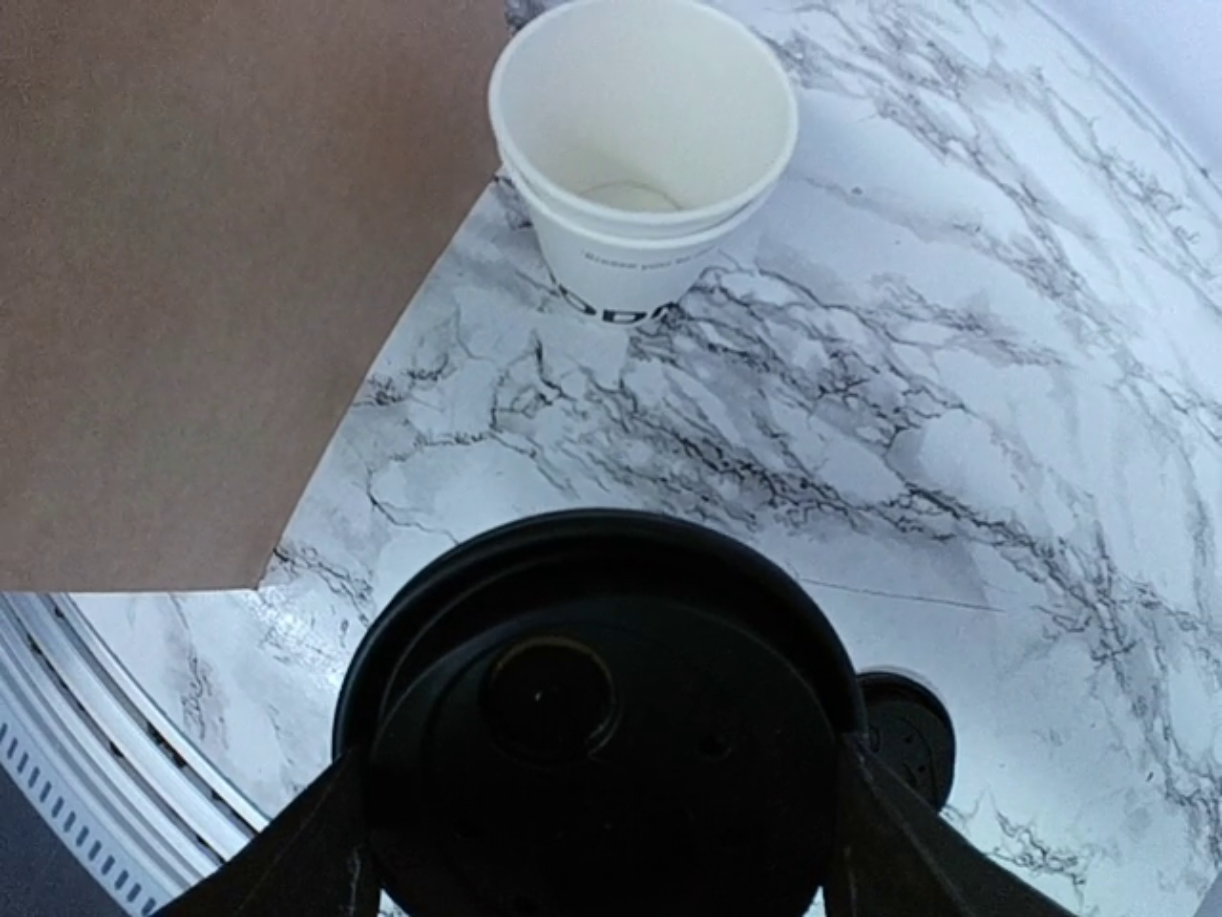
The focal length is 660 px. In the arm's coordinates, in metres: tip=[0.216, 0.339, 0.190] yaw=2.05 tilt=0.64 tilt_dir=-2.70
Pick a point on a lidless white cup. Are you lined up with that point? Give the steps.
Lidless white cup: pixel (642, 113)
Spot straight below the gripper: (603, 787)
Gap right in the image ≈ 0.021 m
Gap up in the image ≈ 0.201 m
Image right, in the arm's axes = (cos(yaw), sin(yaw)) = (cos(2.05), sin(2.05)) = (-0.461, 0.887)
Image up, in the arm's axes = (-sin(yaw), cos(yaw)) = (-0.887, -0.461)
Move = gap right × image right + gap up × image up = 0.021 × (-0.461, 0.887) + 0.201 × (-0.887, -0.461) = (-0.188, -0.074) m
Target = tip + move = (0.216, 0.339) + (-0.188, -0.074) = (0.028, 0.265) m
Distance to move = √((-0.188)² + (-0.074)²) = 0.202 m
Lined up (within 0.02 m)? 0.202 ≥ 0.02, so no
